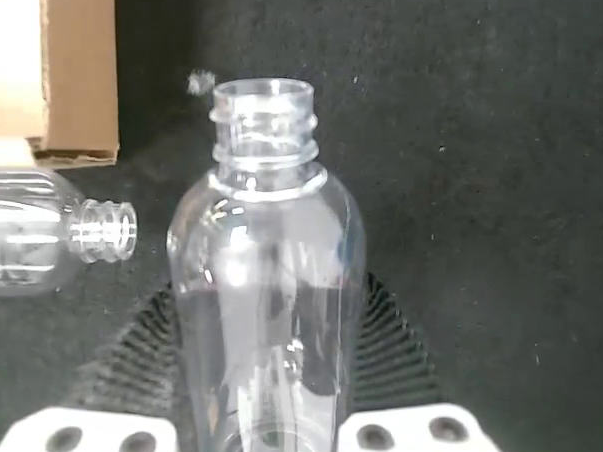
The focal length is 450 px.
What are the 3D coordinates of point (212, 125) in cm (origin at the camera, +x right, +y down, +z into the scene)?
(-3.1, -3.5, 15.7)

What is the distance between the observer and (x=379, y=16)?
152 millimetres

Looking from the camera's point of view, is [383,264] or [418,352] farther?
[383,264]

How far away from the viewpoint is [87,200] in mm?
141

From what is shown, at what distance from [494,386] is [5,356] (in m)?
0.182

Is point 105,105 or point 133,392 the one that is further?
point 105,105

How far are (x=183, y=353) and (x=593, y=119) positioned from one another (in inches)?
5.89

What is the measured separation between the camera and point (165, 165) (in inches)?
6.26

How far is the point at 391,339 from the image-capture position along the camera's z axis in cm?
9.9

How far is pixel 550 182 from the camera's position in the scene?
0.158 metres

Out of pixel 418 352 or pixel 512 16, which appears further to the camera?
pixel 512 16

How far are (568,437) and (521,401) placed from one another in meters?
0.023

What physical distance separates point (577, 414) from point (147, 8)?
209mm

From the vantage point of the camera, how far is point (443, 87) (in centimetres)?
15.4

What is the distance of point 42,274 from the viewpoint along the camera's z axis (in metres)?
0.135

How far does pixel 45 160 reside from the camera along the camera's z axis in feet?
0.370

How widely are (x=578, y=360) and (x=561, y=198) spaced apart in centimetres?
5.9

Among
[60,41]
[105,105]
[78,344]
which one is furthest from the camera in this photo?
[78,344]

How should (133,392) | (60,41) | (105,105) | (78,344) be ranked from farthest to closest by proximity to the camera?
(78,344) > (105,105) > (60,41) > (133,392)

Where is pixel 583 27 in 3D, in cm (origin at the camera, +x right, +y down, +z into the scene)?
(9.3, -6.5, 15.1)

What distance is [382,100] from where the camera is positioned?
0.510 feet

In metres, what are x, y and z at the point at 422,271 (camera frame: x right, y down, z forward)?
(0.043, 0.016, 0.163)

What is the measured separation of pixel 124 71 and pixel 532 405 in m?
0.188
